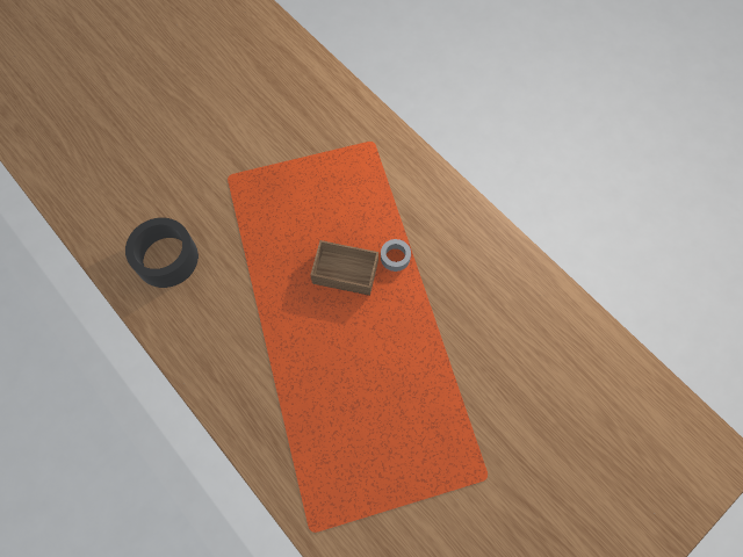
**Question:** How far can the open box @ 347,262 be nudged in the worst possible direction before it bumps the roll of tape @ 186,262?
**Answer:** ~8 inches.

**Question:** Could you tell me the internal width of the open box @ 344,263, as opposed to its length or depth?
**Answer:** ~2 inches.

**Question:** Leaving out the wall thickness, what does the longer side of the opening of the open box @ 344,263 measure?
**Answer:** ~4 inches.

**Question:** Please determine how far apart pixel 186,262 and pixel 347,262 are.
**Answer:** ~10 inches.

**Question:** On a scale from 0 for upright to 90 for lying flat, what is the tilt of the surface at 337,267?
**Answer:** ~90 degrees.

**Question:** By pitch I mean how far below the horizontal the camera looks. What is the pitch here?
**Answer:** ~68 degrees.

